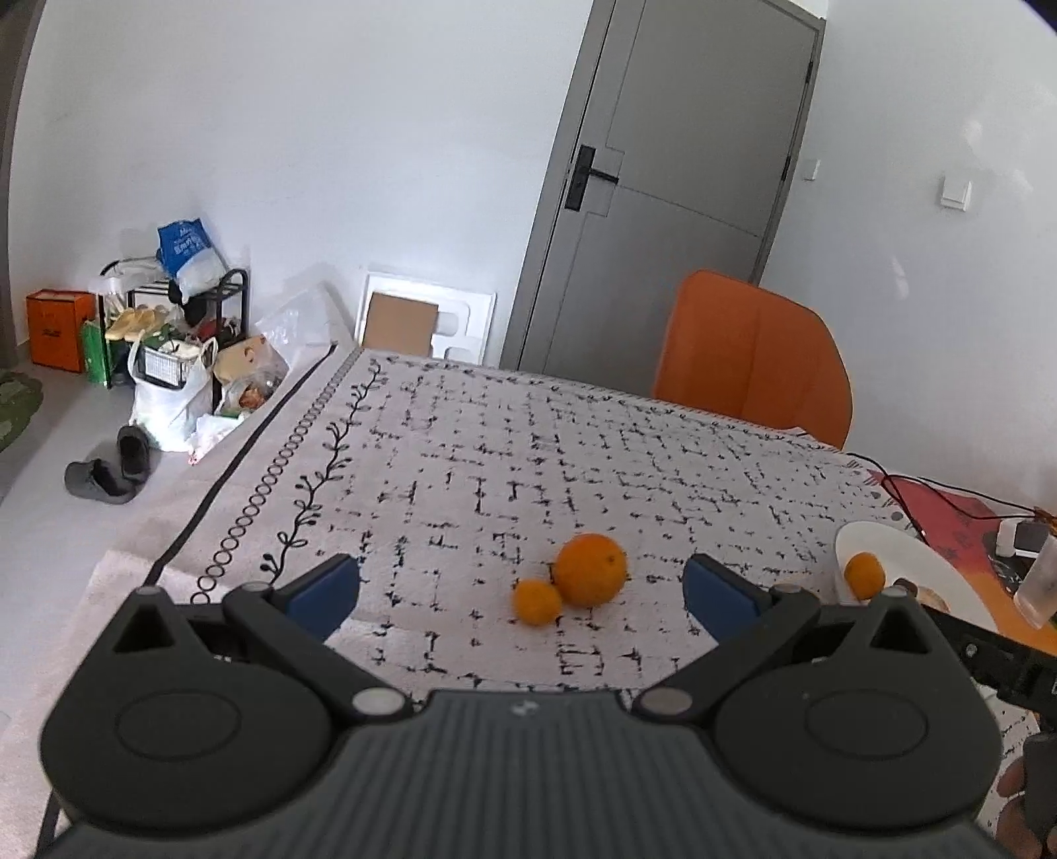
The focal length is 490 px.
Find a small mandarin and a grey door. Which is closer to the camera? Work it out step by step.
Small mandarin: pixel (537, 600), depth ~ 24.5 cm
Grey door: pixel (674, 179), depth ~ 148.5 cm
Depths: 24.5 < 148.5
Answer: small mandarin
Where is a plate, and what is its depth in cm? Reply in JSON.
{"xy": [925, 562], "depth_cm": 33.5}
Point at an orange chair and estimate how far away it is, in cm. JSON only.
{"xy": [754, 357], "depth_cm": 84.6}
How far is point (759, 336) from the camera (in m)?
0.840
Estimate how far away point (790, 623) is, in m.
0.076
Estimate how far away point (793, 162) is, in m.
1.420
